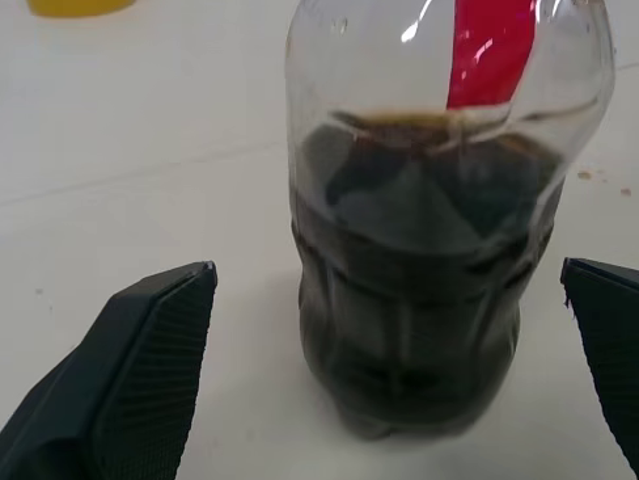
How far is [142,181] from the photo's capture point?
0.246m

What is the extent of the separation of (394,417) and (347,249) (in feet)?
0.169

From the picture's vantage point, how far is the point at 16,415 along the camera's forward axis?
0.063 meters

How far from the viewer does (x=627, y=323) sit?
79 mm

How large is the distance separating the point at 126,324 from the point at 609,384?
76 mm

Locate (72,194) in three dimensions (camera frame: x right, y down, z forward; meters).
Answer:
(-0.111, -0.020, 0.239)

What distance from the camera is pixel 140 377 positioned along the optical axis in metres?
0.069

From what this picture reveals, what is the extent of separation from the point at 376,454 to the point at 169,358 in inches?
3.33

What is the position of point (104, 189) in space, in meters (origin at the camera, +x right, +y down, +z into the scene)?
(-0.099, -0.023, 0.242)

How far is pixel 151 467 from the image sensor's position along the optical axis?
0.072m

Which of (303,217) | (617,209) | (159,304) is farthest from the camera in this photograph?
(617,209)

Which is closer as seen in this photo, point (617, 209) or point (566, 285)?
point (566, 285)

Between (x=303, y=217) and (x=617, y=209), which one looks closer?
(x=303, y=217)

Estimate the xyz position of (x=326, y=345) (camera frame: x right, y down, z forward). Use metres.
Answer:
(0.002, 0.026, 0.128)

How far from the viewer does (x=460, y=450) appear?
14.0 cm

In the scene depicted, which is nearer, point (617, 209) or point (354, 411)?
point (354, 411)

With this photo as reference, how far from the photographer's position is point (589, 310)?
0.091 m

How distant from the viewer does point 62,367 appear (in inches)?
2.62

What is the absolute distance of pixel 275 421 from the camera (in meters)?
0.148

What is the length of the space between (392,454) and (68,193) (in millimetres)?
184

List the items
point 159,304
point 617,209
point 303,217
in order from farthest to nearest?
point 617,209 > point 303,217 > point 159,304

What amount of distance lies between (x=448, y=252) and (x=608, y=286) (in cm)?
2.7
